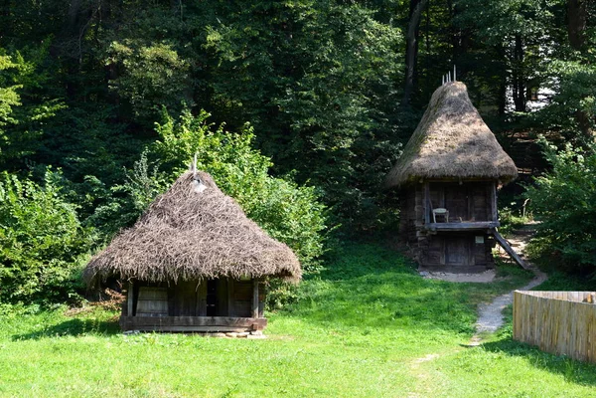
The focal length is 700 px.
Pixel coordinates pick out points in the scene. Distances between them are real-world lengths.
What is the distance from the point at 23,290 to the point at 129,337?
6626 millimetres

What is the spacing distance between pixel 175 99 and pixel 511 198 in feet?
52.0

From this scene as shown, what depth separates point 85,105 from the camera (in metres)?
29.8

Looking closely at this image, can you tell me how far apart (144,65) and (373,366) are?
17031 mm

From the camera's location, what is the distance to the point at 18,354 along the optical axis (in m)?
13.0

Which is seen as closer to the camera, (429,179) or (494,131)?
(429,179)

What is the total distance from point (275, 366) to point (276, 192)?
1029 centimetres

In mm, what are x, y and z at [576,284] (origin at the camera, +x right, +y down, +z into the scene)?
(8812, 2686, 22031)

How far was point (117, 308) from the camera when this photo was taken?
792 inches

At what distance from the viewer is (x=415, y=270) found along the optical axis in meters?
25.6

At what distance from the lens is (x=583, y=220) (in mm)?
21344

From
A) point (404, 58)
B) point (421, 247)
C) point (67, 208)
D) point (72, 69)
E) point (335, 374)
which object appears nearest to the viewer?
point (335, 374)

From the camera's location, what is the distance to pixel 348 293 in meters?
21.4

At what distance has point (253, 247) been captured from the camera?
16.2m

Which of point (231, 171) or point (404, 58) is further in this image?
point (404, 58)

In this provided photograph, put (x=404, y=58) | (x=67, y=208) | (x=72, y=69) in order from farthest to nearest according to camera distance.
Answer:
(x=404, y=58)
(x=72, y=69)
(x=67, y=208)

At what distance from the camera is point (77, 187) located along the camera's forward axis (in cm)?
2547

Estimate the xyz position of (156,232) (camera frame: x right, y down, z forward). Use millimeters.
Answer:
(-3330, 783, 16391)

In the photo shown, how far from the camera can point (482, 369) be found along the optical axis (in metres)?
12.5

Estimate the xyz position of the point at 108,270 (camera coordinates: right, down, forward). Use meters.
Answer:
(-4.30, 1.62, 15.84)

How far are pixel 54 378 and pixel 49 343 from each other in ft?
10.7

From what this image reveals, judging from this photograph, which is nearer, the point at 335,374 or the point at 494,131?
the point at 335,374

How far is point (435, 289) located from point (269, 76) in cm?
1168
